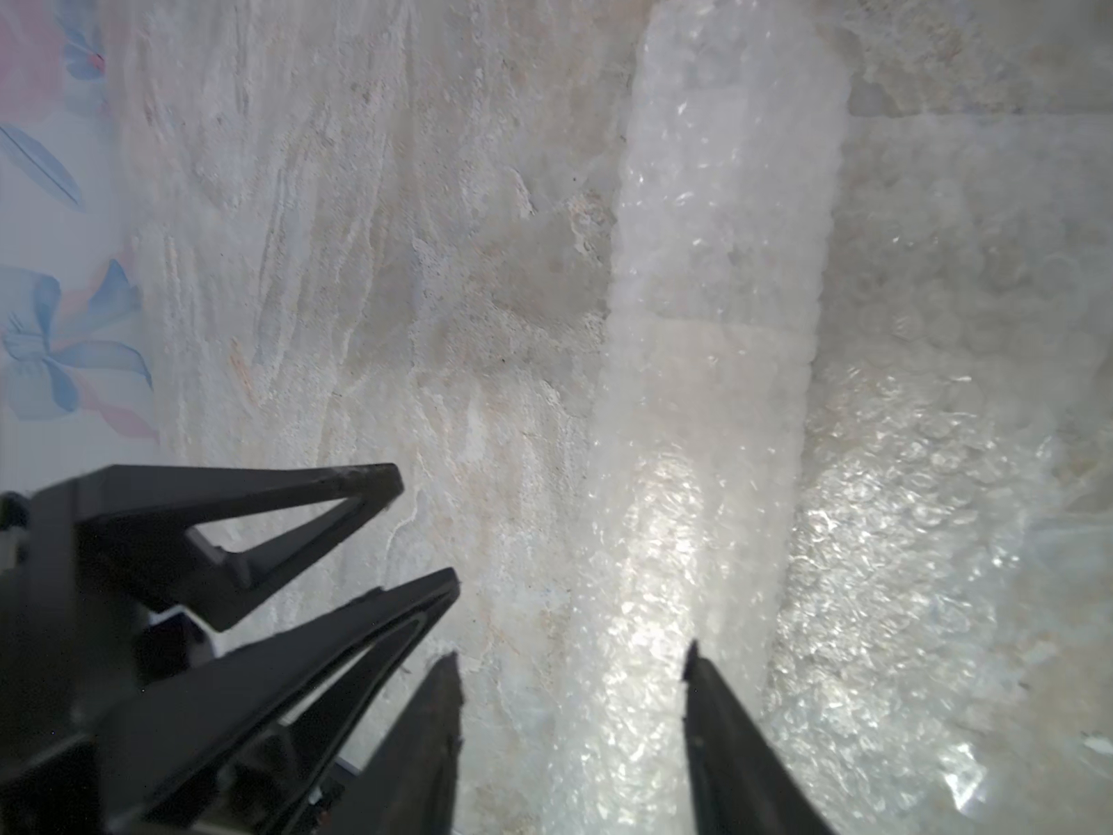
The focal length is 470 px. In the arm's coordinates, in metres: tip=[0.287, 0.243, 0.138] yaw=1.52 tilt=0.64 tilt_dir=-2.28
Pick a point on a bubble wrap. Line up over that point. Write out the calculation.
Bubble wrap: at (993, 233)
Going straight down, the gripper lands at: (743, 519)
Gap right in the picture ≈ 0.077 m
Gap up in the picture ≈ 0.103 m
Picture right, in the arm's axes = (cos(yaw), sin(yaw)) = (cos(1.52), sin(1.52)) = (0.051, 0.999)
Picture up, in the arm's axes = (-sin(yaw), cos(yaw)) = (-0.999, 0.051)
Move = gap right × picture right + gap up × picture up = 0.077 × (0.051, 0.999) + 0.103 × (-0.999, 0.051) = (-0.099, 0.082) m
New position = tip + move = (0.287, 0.243) + (-0.099, 0.082) = (0.188, 0.325) m
Distance to move = √((-0.099)² + 0.082²) = 0.129 m
Already lined up (within 0.02 m)? 0.129 ≥ 0.02, so no
